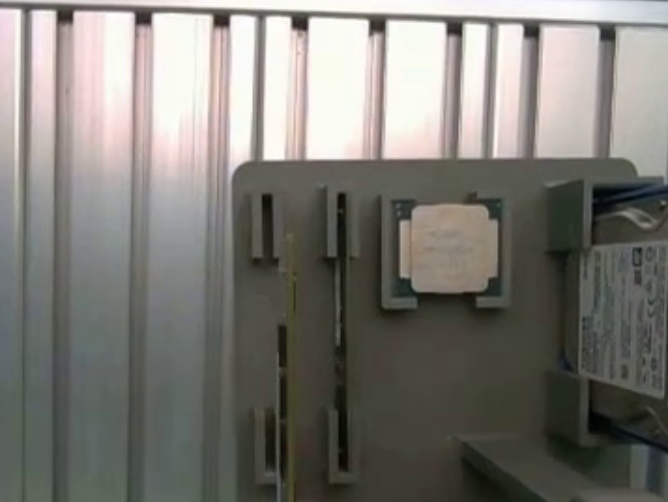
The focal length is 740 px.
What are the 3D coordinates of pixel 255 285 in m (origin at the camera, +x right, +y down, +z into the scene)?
(-0.040, 0.018, 0.371)

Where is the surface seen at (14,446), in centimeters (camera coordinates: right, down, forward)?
(-16.7, 10.1, 36.1)

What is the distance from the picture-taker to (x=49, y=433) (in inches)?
14.30

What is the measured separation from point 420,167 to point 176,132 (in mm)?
125

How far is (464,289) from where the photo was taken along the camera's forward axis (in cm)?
37.2

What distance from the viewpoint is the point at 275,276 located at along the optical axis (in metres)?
0.372

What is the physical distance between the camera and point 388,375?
14.86 inches

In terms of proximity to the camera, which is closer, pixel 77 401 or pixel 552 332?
pixel 77 401

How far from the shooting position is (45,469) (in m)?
0.362

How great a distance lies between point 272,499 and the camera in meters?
0.366

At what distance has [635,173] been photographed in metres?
0.398

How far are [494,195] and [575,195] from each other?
0.121 feet

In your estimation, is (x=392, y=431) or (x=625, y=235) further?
(x=392, y=431)

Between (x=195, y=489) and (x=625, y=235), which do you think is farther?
(x=195, y=489)

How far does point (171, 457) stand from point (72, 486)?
55mm

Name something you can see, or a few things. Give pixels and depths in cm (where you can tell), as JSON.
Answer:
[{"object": "tray", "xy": [496, 416], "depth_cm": 38.5}, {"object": "ram", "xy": [292, 379]}]

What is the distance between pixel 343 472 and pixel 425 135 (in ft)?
0.577

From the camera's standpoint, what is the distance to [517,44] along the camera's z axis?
1.321ft
